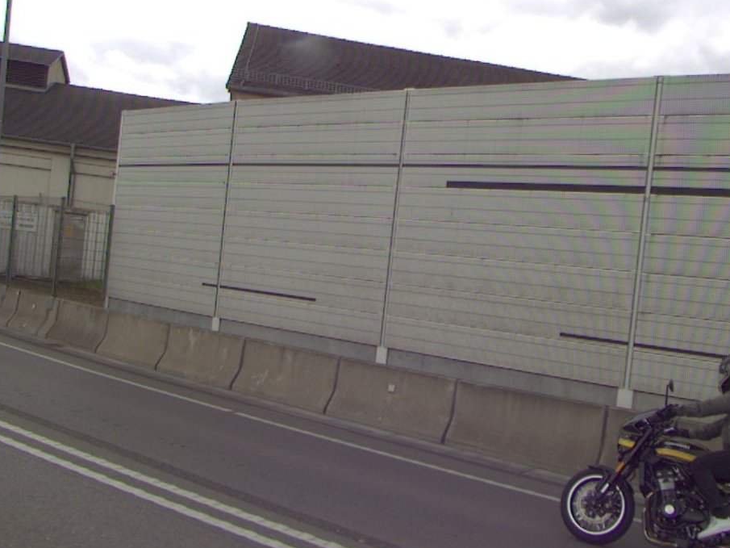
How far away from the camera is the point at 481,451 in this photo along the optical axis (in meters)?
9.91

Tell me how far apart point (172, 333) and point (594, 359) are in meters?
7.34

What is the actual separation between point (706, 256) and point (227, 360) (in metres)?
7.46

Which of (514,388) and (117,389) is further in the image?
(117,389)

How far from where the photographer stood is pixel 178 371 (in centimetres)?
1364

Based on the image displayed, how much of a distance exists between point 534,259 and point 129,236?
32.0 feet

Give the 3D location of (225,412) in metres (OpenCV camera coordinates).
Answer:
(-1.84, 1.76, 10.52)

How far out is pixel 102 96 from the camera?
37141mm

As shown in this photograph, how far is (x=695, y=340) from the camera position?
32.9 feet

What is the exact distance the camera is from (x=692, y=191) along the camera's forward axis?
33.2 ft

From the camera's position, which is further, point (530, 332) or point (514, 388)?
point (530, 332)

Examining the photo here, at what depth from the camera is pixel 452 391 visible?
10419 millimetres

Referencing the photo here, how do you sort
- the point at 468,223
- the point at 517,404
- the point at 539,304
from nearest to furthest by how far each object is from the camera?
1. the point at 517,404
2. the point at 539,304
3. the point at 468,223

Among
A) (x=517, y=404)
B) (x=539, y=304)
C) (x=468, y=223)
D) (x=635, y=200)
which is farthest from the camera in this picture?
(x=468, y=223)

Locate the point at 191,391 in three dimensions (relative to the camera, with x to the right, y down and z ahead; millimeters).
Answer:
(-2601, 1719, 12006)

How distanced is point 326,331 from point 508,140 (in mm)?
4366

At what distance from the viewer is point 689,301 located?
10077mm

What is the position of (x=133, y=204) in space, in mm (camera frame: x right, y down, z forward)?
(-5012, -1433, 17486)

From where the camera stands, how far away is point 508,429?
9883 millimetres

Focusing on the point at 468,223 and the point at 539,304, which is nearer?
the point at 539,304

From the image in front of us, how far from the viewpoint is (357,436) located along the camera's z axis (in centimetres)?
1000

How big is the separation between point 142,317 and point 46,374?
10.6ft

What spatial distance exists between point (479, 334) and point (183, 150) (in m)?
7.81
